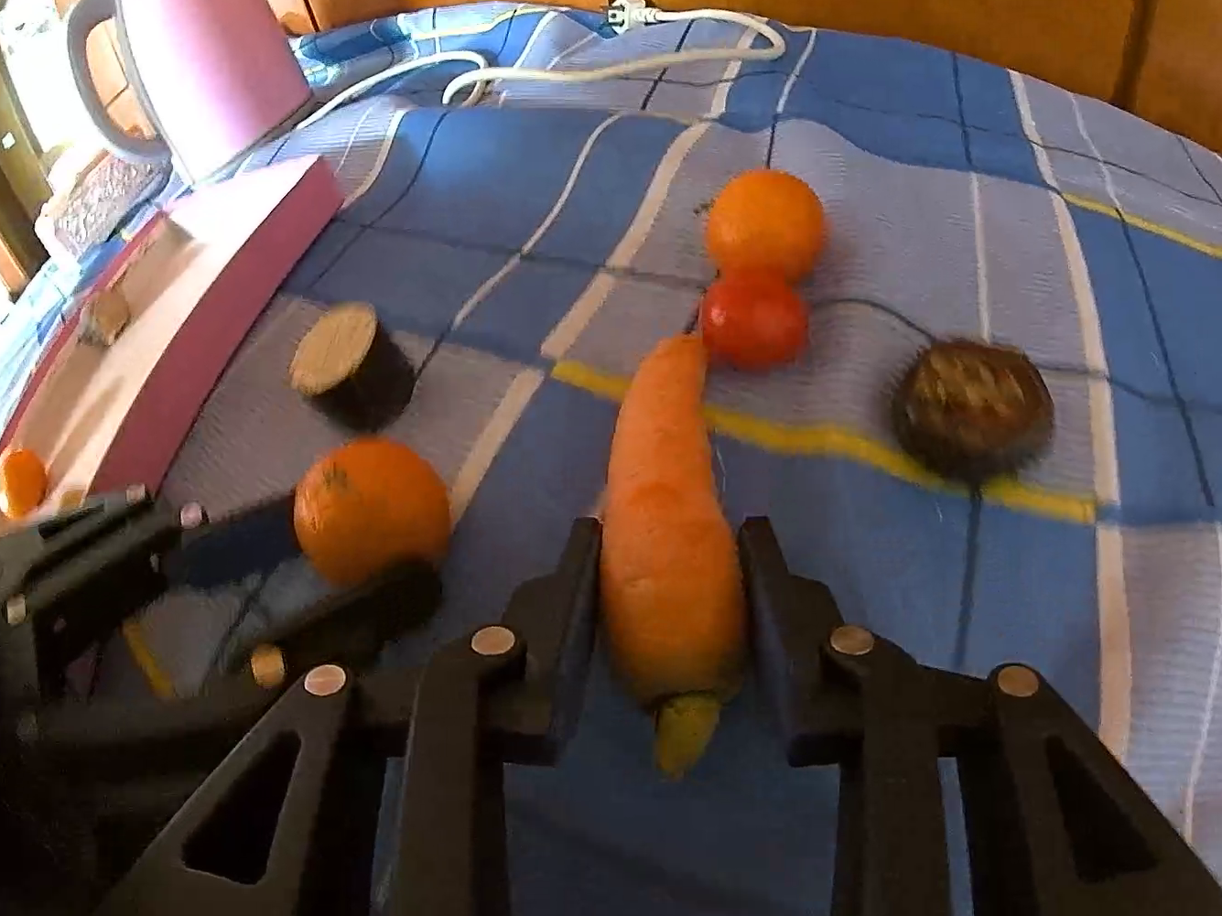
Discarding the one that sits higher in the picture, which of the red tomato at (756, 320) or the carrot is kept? the carrot
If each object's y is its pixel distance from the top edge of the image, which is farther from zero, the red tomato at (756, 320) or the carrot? the carrot
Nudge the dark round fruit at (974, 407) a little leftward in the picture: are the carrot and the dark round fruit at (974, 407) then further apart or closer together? closer together
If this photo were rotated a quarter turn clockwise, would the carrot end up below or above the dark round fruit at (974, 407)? above
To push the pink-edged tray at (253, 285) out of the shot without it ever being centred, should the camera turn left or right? right
